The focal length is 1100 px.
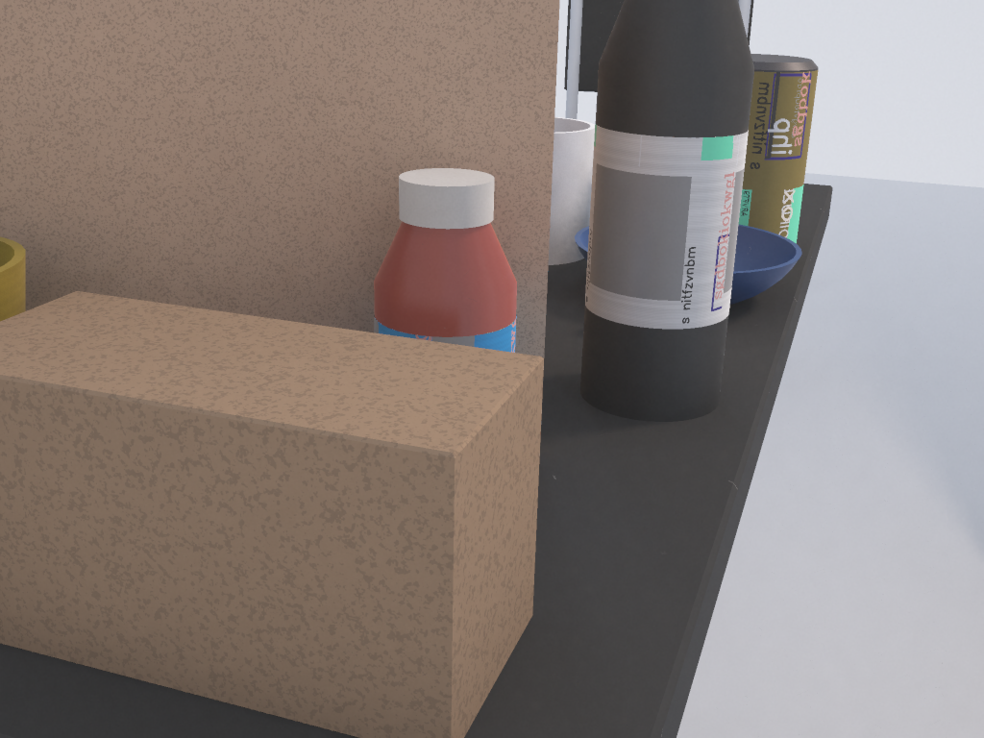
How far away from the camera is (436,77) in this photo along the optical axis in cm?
36.0

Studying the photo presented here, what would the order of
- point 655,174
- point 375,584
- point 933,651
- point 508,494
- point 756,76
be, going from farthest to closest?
point 933,651, point 756,76, point 655,174, point 508,494, point 375,584

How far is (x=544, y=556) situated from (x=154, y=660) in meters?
0.123

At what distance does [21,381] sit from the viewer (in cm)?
26.1

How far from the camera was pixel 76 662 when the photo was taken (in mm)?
287

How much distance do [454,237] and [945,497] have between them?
1.799 metres

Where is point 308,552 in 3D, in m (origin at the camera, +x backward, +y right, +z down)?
(-0.249, -0.042, 0.042)

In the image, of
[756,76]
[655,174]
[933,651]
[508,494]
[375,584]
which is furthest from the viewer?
[933,651]

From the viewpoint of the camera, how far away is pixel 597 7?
2538mm

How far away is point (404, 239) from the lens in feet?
1.122

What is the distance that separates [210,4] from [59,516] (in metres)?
0.167

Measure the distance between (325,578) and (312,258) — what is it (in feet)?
0.504

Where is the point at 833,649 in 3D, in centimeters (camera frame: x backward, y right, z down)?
(-149.1, 46.4, 38.1)

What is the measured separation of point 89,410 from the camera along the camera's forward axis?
0.843ft

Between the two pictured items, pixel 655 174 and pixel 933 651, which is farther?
pixel 933 651

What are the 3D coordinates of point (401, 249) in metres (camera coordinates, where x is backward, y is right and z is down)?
(-0.342, -0.028, -0.037)

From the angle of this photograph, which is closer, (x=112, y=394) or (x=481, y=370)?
(x=112, y=394)

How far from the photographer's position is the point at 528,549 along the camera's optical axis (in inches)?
11.76

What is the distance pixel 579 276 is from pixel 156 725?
428mm

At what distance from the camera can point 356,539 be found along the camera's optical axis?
24.4cm

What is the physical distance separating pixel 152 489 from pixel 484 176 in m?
0.148

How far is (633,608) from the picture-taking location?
31.9cm

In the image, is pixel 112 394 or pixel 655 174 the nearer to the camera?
pixel 112 394
